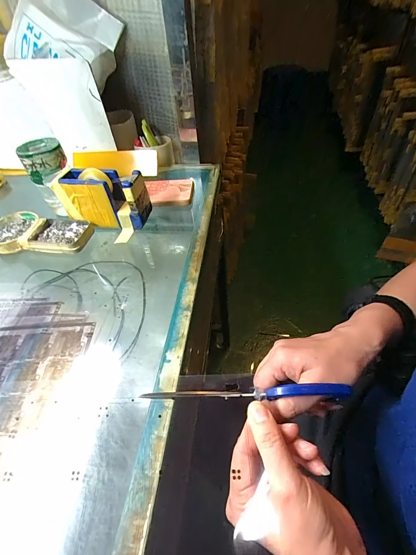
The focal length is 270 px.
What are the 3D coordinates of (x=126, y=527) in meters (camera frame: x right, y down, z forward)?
(-0.061, 0.187, 0.203)

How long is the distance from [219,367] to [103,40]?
1039 millimetres

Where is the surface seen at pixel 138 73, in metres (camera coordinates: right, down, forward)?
(-0.147, -0.428, 0.569)

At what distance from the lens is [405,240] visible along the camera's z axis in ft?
3.431

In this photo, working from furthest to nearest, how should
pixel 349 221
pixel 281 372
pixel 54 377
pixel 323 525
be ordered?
1. pixel 349 221
2. pixel 54 377
3. pixel 281 372
4. pixel 323 525

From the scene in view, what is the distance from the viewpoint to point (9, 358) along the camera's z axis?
30.3cm

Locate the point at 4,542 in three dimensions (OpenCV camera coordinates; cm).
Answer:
(-15.0, 19.6, 20.0)

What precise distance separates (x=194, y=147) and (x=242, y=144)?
1.040m

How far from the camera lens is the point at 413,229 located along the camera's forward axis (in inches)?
39.93

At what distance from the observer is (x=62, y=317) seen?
0.336 meters

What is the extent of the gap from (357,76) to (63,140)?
1888mm

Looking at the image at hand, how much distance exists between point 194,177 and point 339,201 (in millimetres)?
1412

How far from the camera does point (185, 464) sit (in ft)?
1.907

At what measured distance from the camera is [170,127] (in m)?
0.630

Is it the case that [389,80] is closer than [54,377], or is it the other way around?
[54,377]

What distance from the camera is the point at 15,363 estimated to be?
0.297m

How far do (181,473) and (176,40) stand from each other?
0.808 m

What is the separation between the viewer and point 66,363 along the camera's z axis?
0.292m

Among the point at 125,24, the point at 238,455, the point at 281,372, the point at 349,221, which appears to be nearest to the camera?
the point at 238,455

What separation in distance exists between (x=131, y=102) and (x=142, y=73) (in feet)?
0.226

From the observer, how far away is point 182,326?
1.041 feet

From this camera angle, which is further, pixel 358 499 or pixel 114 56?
pixel 114 56
